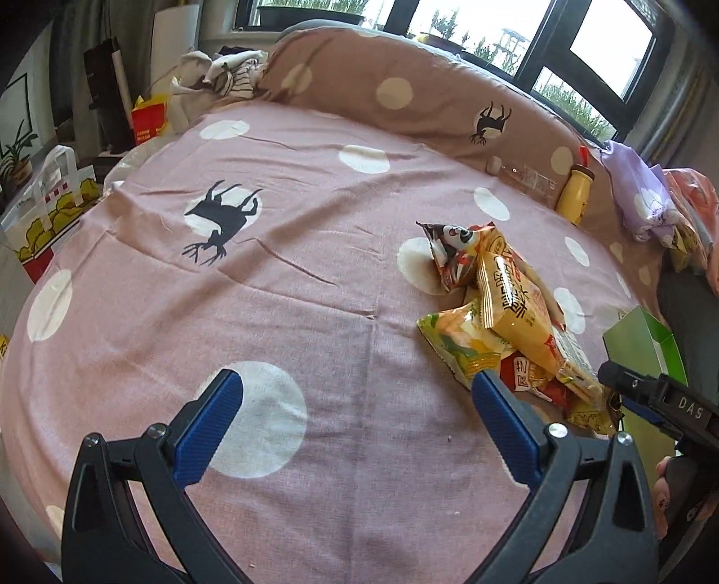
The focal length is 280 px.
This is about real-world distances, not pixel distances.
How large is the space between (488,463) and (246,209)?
27.8cm

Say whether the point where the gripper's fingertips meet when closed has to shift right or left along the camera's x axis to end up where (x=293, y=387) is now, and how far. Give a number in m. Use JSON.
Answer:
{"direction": "left", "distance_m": 0.039}

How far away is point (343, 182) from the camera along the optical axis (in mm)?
278

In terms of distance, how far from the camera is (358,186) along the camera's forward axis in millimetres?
272

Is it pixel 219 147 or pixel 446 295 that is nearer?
pixel 446 295

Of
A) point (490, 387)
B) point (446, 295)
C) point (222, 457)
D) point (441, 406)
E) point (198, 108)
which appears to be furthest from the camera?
point (198, 108)

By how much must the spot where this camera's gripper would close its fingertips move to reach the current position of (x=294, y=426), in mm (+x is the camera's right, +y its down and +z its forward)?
(-36, 40, 7)

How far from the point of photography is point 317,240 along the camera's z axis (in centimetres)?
22.3

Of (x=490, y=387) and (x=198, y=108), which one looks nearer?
(x=490, y=387)

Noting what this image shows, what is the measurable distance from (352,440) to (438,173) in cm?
35.1

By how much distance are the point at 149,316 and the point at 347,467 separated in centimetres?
15.4

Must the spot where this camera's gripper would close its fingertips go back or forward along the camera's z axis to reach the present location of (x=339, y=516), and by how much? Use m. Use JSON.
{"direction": "back", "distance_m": 0.020}

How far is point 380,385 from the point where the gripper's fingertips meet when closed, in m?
0.045

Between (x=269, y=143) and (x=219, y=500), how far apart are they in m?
0.354

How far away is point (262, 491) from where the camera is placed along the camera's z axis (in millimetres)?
109

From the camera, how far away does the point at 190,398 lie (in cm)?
12.7

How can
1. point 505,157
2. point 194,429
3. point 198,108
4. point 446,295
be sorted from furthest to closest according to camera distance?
point 505,157
point 198,108
point 446,295
point 194,429

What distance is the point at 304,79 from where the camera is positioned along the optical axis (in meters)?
0.404

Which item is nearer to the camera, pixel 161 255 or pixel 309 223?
pixel 161 255

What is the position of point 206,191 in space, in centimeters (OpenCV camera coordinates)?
(-14.6, -9.8, 22.1)

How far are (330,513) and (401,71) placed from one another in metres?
0.614

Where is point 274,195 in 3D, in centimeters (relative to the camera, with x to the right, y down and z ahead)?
(-8.1, -9.3, 24.1)

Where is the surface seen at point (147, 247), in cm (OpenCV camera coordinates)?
(-16.7, -3.6, 16.8)

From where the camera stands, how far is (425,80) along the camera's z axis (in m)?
0.399

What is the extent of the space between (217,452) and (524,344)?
204 millimetres

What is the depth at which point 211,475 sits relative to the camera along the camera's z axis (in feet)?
0.347

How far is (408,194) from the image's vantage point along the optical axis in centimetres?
30.3
